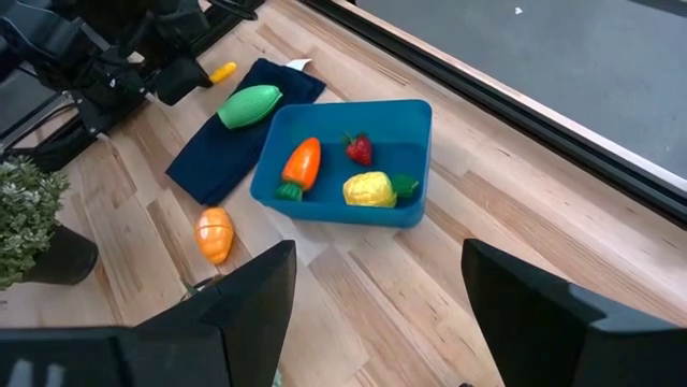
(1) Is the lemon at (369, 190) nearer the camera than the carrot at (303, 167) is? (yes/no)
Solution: yes
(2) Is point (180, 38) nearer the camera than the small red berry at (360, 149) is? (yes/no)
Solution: no
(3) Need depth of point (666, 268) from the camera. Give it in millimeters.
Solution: 294 millimeters
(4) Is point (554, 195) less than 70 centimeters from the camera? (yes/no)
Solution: yes
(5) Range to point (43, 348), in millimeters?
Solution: 36 millimeters
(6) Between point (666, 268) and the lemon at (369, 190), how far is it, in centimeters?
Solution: 26.4 centimeters
